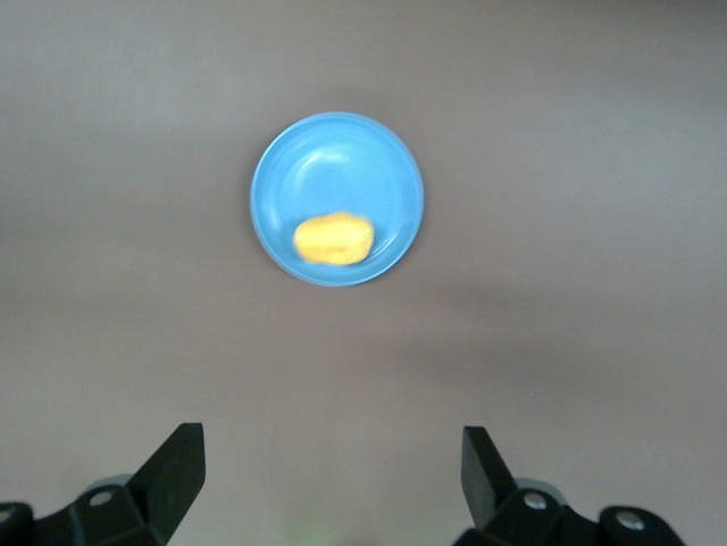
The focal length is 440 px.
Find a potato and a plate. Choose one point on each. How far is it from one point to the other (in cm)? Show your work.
Potato: pixel (339, 238), depth ≈ 49.1 cm
Plate: pixel (336, 162), depth ≈ 51.7 cm
Offset across the image ≈ 9.2 cm
Depth offset = 51.7 − 49.1 = 2.6 cm
Distance = √(offset across the image² + depth offset²) = √(9.2² + 2.6²) = 9.6 cm
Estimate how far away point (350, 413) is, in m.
0.593
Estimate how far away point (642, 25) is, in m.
0.502
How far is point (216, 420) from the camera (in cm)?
58.8
